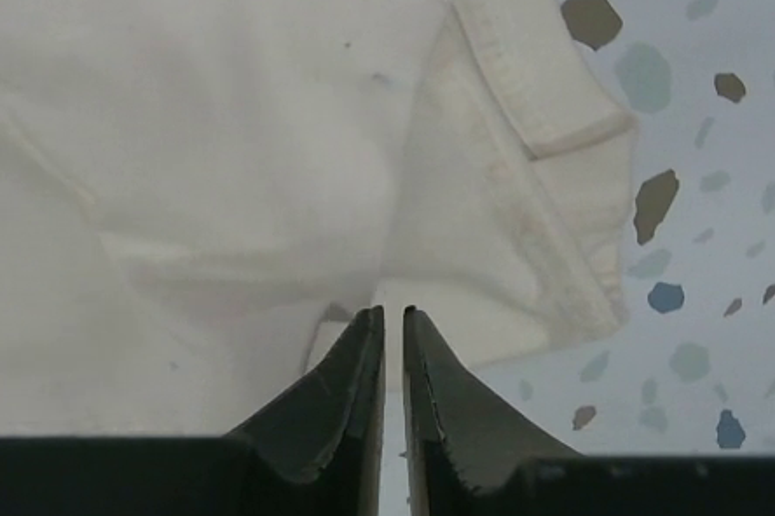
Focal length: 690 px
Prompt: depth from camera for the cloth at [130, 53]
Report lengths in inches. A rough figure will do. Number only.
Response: 7

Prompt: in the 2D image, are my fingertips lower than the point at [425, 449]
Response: No.

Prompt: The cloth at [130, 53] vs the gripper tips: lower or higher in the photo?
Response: Higher.

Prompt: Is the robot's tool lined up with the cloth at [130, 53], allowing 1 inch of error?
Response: No.

